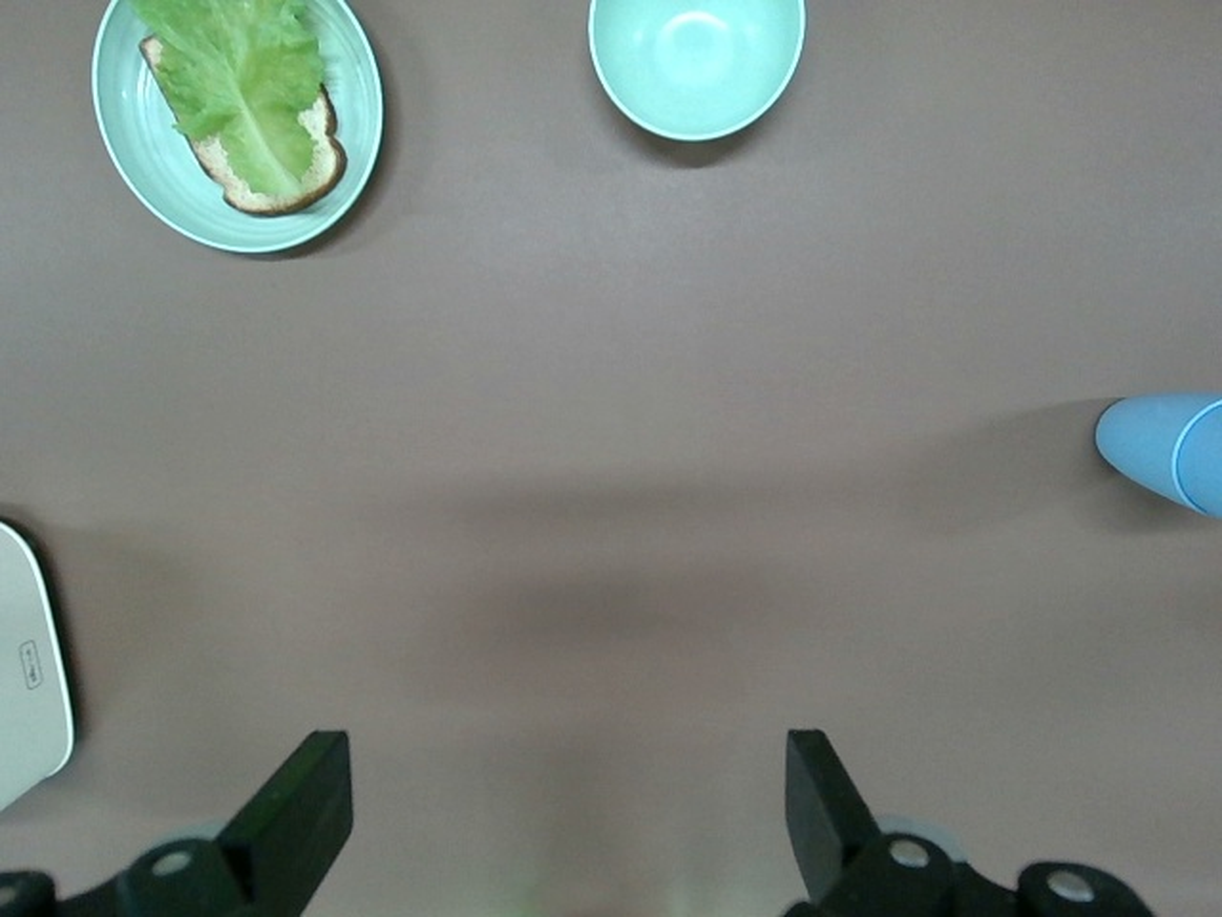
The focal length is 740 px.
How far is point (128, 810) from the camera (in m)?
0.643
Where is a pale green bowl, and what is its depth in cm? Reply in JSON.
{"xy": [694, 67], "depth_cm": 50.7}
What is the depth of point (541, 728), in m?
0.616
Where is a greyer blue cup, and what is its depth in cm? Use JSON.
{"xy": [1159, 440], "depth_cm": 47.7}
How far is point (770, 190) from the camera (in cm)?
52.8
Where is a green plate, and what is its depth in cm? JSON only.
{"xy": [155, 161], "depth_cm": 52.5}
